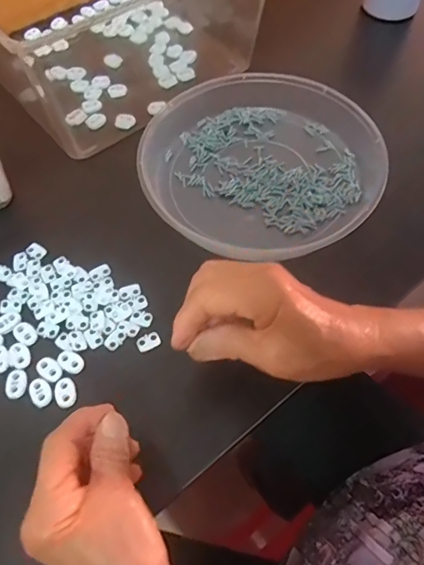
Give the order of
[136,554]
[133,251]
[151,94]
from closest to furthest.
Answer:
[136,554]
[133,251]
[151,94]

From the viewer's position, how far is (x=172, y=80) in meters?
0.543

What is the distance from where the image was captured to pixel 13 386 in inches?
13.76

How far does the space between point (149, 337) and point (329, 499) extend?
0.819ft

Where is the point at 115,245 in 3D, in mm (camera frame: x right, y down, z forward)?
(-90, -35, 418)

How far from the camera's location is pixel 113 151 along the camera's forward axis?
48.3cm

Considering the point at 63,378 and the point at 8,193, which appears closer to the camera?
the point at 63,378

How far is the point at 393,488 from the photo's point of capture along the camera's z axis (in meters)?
0.378

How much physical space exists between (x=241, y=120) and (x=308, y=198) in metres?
0.134

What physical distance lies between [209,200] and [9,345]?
0.227 m

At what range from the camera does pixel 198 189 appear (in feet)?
1.494

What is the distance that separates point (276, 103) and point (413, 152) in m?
0.427

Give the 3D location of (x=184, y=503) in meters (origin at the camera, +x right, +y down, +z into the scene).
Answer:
(-0.056, 0.449, 0.905)

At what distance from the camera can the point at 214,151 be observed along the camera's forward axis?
0.480m

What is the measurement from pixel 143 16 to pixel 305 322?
0.551 meters

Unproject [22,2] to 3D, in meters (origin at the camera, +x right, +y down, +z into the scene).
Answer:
(-0.267, -0.395, 0.628)

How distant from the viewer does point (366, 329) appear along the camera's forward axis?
0.278m

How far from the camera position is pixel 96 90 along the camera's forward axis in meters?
0.534

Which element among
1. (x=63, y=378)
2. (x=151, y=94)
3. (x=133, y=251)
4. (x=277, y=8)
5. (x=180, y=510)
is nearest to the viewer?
(x=63, y=378)

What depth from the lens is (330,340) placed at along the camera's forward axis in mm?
263

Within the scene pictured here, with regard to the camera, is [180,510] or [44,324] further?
[180,510]

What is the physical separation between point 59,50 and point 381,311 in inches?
21.00

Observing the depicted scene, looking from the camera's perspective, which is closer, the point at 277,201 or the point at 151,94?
the point at 277,201
